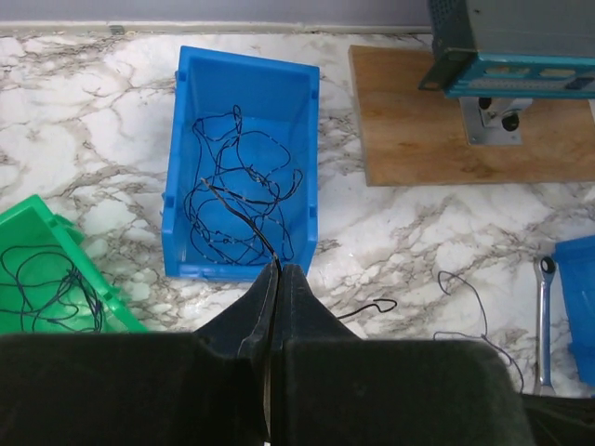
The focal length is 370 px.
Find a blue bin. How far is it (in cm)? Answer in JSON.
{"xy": [244, 135], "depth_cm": 48.8}
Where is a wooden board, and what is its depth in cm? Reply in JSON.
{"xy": [412, 130], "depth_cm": 54.0}
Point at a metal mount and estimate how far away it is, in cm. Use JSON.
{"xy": [493, 121], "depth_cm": 55.0}
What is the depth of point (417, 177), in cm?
52.6
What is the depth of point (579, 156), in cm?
60.6
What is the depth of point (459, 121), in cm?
56.3
